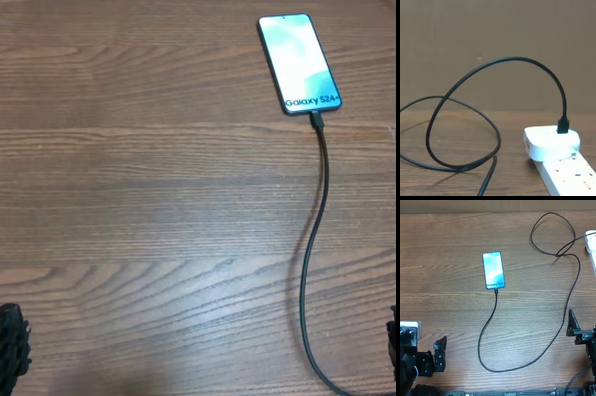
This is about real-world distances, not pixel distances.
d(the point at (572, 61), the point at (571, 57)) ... 0.009 m
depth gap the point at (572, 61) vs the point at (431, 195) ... 0.245 m
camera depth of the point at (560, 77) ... 0.628 m
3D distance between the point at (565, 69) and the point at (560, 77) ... 0.019 m
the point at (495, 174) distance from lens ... 0.429 m
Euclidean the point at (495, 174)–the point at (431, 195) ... 0.100 m
